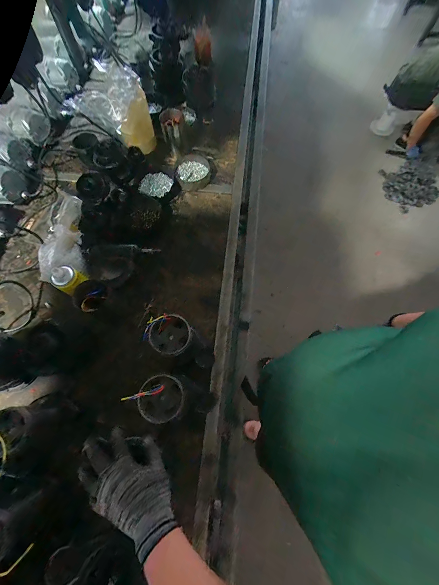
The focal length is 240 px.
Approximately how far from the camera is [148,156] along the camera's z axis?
948 millimetres

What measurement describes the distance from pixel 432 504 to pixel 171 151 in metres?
1.12

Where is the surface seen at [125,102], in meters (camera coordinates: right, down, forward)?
(-0.314, -0.634, 0.796)

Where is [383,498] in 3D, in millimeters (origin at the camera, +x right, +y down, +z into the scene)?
(136, 170, 198)

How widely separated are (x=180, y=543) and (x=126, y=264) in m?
0.69

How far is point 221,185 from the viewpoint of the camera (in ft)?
3.01

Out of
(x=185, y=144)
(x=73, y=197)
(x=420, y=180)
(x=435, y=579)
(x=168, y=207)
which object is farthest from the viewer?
(x=420, y=180)

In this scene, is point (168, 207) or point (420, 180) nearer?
point (168, 207)

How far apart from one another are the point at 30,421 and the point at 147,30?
180.5cm

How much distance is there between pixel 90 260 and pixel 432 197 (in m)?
2.79

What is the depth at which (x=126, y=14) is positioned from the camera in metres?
1.29

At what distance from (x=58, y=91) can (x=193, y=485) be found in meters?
1.51

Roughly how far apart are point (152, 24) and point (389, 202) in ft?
6.67

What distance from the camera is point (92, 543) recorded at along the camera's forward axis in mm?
533

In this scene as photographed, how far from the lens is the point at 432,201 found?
83.92 inches

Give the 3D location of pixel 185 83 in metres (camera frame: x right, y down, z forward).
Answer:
(-0.148, -0.926, 1.055)

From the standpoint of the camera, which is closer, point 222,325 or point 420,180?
point 222,325

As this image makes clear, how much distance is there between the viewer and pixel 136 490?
39.7 cm

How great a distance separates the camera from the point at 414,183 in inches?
80.63

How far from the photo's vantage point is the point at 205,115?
1110mm

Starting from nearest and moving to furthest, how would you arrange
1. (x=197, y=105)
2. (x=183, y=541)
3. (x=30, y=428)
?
(x=183, y=541) < (x=30, y=428) < (x=197, y=105)

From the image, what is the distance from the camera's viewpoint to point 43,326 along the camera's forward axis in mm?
615

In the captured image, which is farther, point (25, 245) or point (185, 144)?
point (185, 144)
